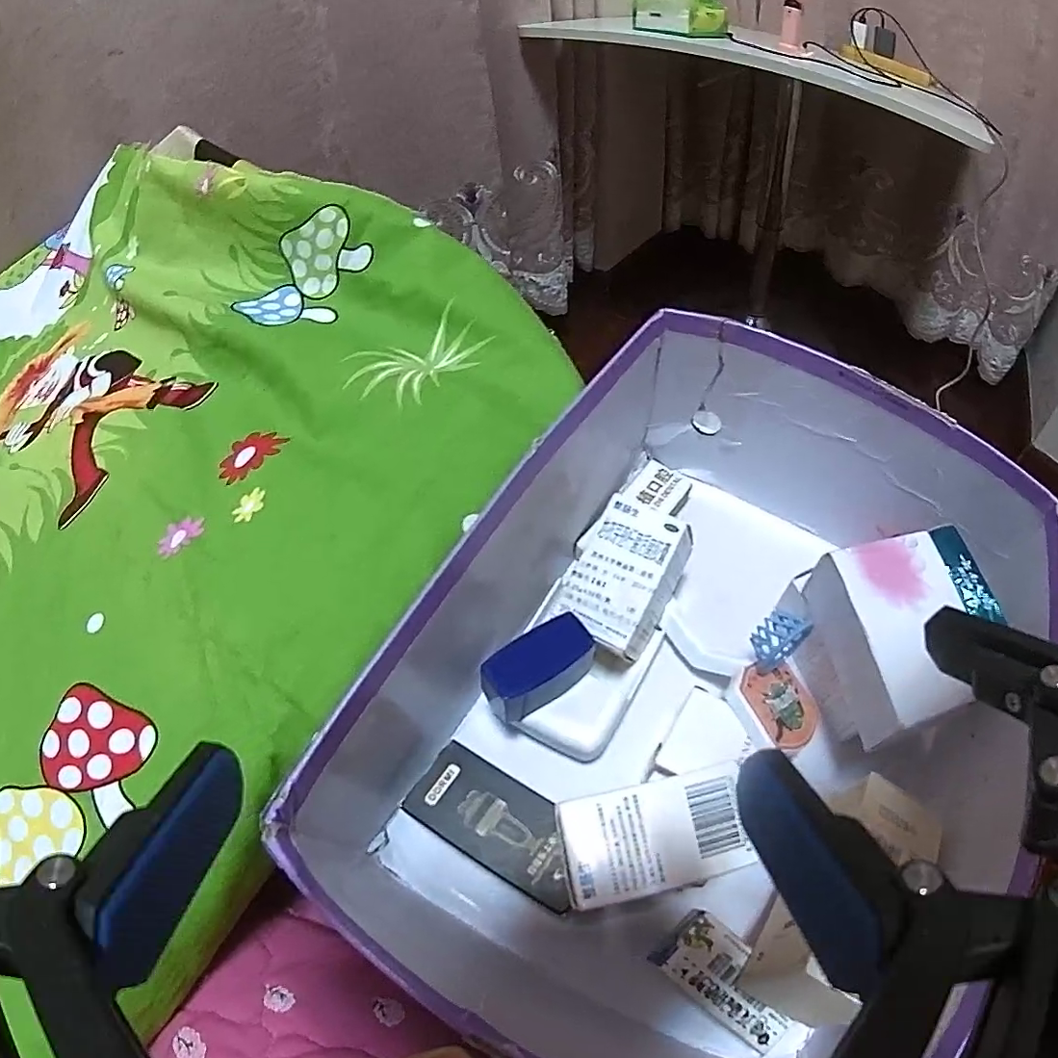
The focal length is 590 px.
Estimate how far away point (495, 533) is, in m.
0.23
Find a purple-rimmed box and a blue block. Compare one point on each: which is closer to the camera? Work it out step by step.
Purple-rimmed box: at (825, 451), depth ≈ 28.8 cm
Blue block: at (547, 658), depth ≈ 25.0 cm
Depths: 25.0 < 28.8
Closer to the camera: blue block
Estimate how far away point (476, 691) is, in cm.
26.5
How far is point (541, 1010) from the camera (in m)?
0.17
